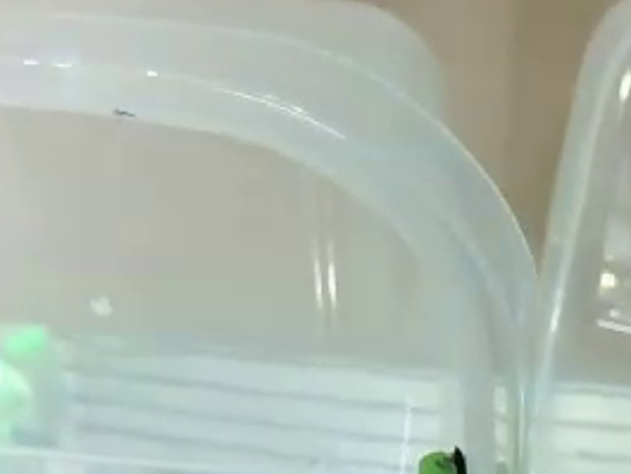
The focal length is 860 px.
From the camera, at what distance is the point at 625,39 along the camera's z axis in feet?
1.018

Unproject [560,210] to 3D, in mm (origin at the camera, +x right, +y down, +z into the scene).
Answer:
(101, -12, 348)

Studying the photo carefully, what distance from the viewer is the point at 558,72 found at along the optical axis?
0.323 m

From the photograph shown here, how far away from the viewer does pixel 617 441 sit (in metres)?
0.397

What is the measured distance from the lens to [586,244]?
0.354 meters

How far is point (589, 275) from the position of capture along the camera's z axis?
36.0 cm

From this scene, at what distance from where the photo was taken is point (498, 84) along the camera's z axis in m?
0.331

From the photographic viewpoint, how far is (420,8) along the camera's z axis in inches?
12.76

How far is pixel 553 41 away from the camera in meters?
0.318

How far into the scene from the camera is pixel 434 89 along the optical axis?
1.099 ft

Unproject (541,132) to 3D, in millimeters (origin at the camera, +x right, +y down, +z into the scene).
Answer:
(89, -43, 336)
